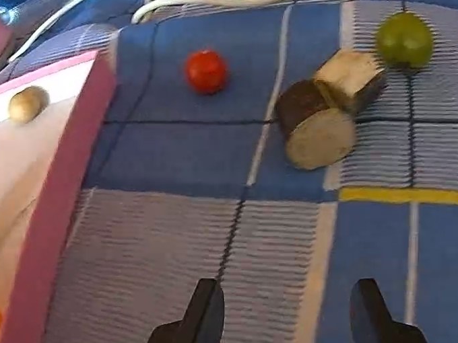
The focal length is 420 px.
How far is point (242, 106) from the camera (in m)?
0.23
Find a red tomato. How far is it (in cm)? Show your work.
Location: (206, 72)
Edges: (185, 76), (228, 68)
Size in pixels = √((228 - 185)² + (76 - 68)²) = 44 px
Real size ≈ 2.7 cm
Distance from the camera = focal length × real size / size in pixels = 420 × 2.7 / 44 = 25.8 cm
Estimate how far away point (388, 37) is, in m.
0.21
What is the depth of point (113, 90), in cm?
27.0
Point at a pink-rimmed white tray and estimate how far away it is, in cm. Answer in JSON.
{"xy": [53, 221], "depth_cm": 19.0}
